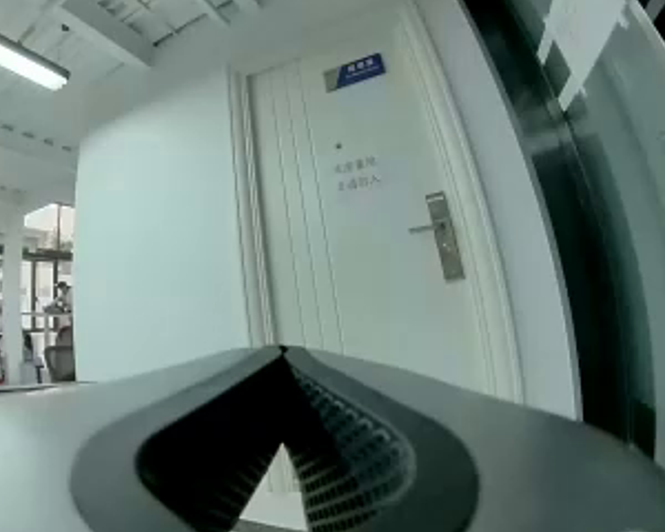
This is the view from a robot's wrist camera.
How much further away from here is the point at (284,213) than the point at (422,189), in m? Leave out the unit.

0.22

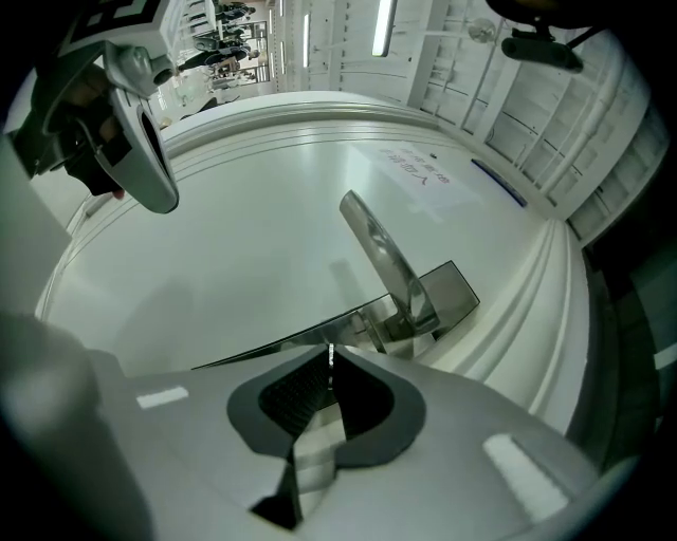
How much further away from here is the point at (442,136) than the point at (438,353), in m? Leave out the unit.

0.50

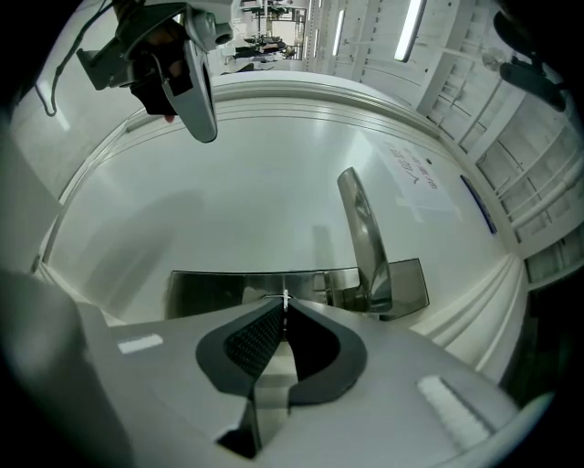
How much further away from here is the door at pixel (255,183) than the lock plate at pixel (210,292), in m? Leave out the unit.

0.08

